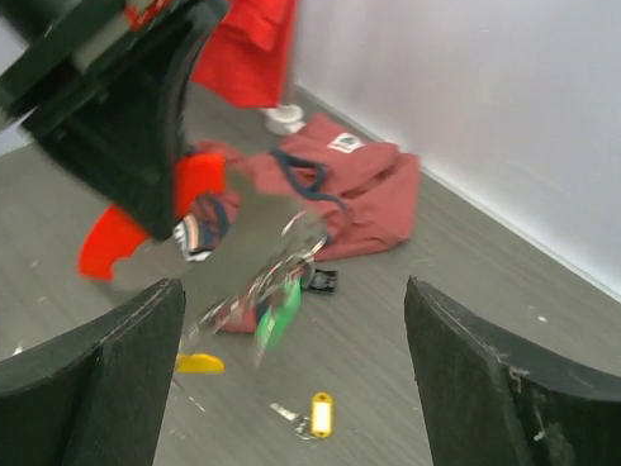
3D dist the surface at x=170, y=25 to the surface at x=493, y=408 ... 17.1 cm
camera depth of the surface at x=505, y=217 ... 74.9 cm
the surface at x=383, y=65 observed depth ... 78.0 cm
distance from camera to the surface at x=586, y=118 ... 60.6 cm
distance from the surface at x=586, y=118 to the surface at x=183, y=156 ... 54.8 cm
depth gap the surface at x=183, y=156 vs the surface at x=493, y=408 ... 16.1 cm
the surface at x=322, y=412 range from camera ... 52.3 cm
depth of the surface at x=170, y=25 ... 18.6 cm
